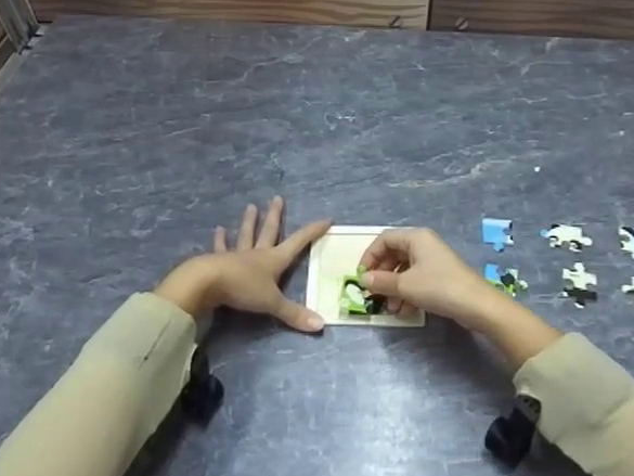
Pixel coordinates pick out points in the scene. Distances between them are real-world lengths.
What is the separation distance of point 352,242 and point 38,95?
18.00 inches

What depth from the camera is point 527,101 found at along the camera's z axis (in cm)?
71.0

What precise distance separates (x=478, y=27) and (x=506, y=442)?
1.885 feet

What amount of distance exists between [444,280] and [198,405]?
21.9cm

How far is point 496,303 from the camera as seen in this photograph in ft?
1.441

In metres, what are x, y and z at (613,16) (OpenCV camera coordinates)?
(0.408, -0.303, 0.761)

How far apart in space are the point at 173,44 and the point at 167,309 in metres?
0.495

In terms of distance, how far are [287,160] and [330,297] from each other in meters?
0.184

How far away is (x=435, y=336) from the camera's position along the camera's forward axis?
533mm

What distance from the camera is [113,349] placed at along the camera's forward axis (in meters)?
0.419

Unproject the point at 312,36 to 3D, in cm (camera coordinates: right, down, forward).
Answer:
(-0.6, -28.3, 80.6)

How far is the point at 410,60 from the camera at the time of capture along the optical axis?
0.763 m

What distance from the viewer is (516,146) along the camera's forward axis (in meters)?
0.664

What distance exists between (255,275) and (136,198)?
209mm

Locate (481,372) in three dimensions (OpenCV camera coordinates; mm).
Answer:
(141, 114, 511)

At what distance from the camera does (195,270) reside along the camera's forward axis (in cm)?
47.6

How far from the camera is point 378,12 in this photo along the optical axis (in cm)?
79.5

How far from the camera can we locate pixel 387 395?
0.504 m
